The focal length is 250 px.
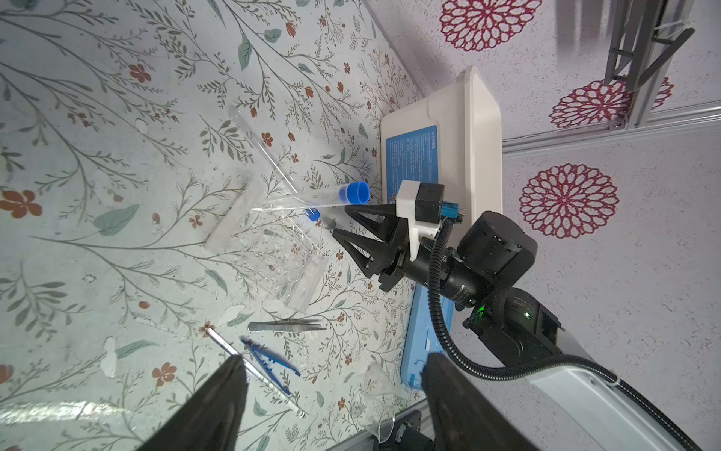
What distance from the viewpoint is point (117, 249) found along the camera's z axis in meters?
0.21

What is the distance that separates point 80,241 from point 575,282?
0.96 metres

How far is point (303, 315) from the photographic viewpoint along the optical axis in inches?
13.99

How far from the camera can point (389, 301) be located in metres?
0.53

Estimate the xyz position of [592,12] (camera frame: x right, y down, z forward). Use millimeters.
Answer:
(458, -353, 454)

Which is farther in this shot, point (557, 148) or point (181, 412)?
point (557, 148)

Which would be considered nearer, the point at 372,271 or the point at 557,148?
the point at 372,271

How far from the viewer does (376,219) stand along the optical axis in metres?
0.41

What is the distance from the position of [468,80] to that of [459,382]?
0.40 meters

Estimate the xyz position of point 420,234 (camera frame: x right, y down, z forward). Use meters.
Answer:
(0.095, 0.012, 0.293)

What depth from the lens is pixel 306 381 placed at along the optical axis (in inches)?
14.18

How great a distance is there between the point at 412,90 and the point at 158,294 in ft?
2.04

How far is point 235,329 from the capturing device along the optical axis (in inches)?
11.12

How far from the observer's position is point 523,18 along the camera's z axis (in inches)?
19.08

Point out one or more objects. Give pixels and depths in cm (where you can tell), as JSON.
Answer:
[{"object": "blue tweezers", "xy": [281, 363], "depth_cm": 32.0}, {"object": "small clear vessel", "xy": [374, 394]}, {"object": "dark metal tweezers", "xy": [286, 324], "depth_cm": 33.1}]

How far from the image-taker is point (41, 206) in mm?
177

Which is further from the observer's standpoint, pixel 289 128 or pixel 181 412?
pixel 289 128

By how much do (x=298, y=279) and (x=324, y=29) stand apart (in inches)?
13.89
